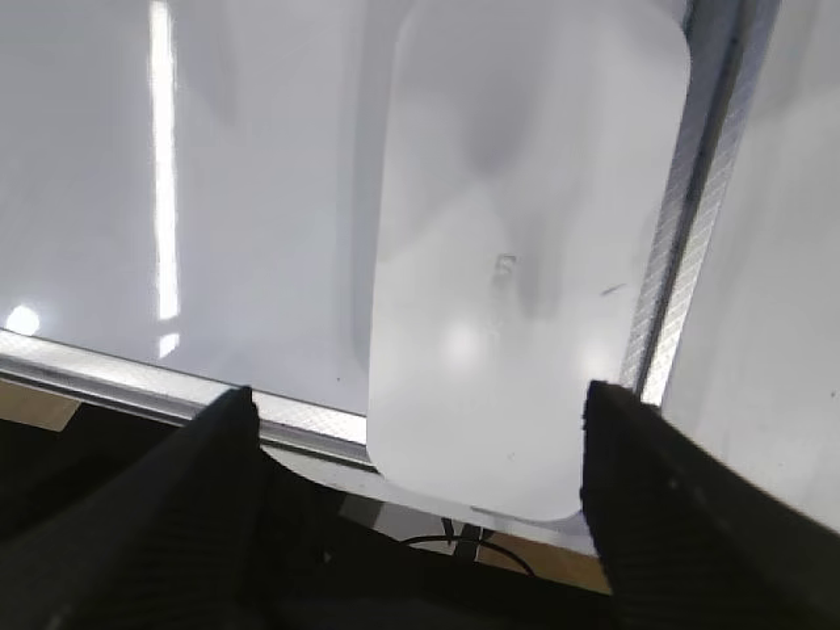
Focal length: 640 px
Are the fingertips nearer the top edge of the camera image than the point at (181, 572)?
yes
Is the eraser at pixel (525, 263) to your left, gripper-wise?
no
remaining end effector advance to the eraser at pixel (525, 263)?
around 1.4 in
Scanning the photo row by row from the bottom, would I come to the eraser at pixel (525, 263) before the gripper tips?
no
